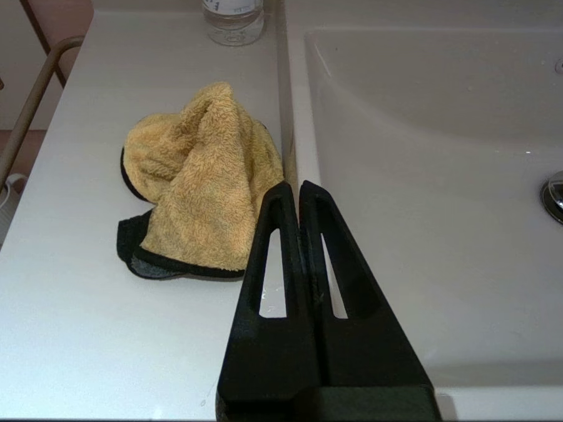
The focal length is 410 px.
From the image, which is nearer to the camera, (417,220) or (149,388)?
(149,388)

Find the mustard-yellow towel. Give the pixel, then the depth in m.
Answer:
(200,180), 0.269 m

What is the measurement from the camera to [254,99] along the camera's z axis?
426 mm

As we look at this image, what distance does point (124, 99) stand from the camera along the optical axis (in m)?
0.410

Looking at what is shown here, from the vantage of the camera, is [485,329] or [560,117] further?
[560,117]

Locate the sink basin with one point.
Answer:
(453, 169)

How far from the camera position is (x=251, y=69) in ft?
1.489

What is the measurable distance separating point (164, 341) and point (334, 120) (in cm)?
27.4

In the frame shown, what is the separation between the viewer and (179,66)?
1.479 feet

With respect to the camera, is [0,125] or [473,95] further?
[0,125]

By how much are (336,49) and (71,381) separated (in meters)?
0.369

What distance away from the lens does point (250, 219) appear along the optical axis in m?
0.277

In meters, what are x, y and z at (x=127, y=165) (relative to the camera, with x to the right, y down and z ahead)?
(-0.127, -0.037, 0.331)

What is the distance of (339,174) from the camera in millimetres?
389

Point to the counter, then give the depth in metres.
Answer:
[78, 320], 0.272 metres

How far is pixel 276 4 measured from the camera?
1.586 feet

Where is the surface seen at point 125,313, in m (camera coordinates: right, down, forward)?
(-0.109, 0.071, 0.277)

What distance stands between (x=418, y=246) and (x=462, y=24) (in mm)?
226

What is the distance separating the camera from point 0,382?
0.243 meters

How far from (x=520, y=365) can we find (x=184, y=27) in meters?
0.489
